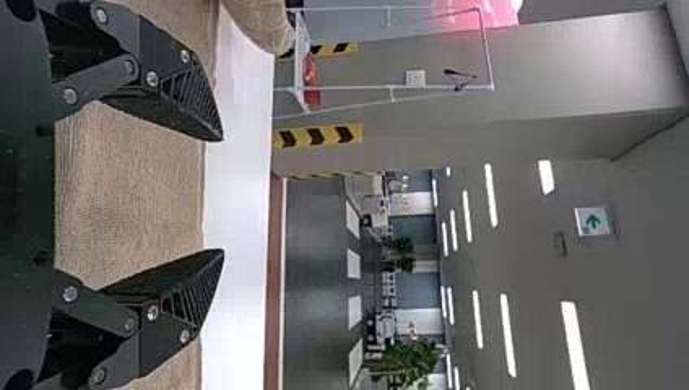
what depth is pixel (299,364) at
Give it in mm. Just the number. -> 3419
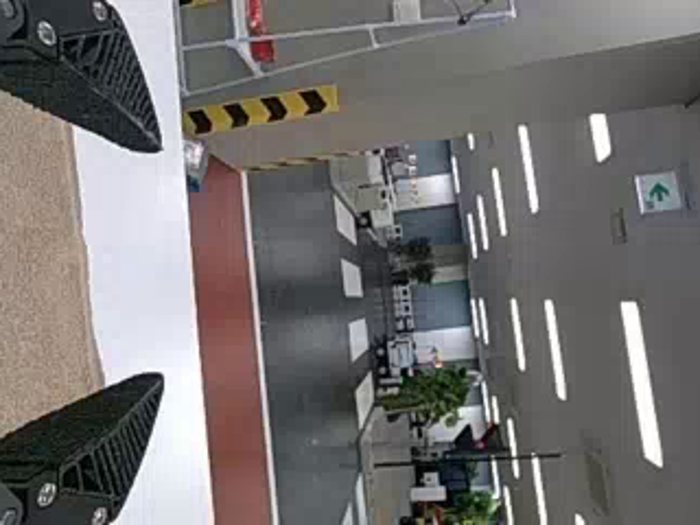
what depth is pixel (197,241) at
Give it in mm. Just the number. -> 2524
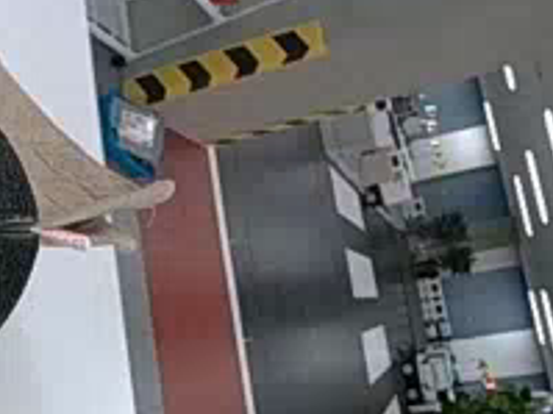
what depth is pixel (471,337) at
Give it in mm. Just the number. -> 14856
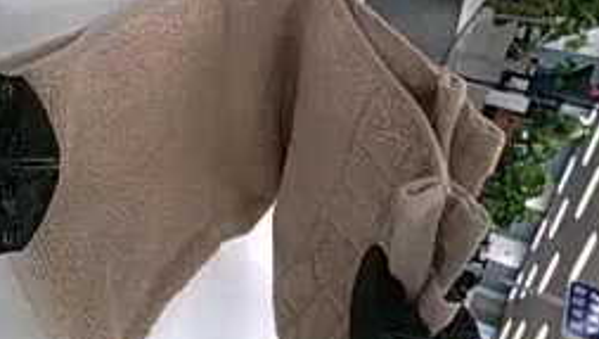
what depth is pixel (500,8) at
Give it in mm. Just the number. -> 8182
